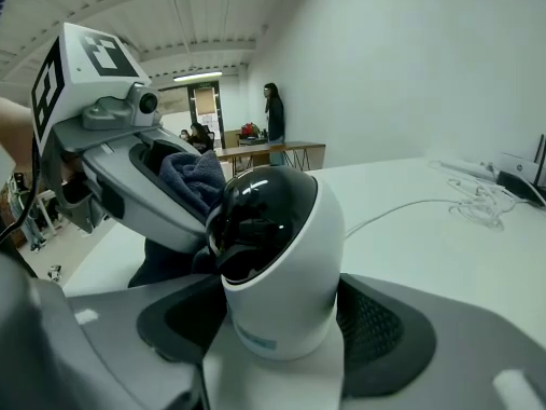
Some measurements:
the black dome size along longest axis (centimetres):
5.3
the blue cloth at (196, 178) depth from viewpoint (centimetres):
10.6
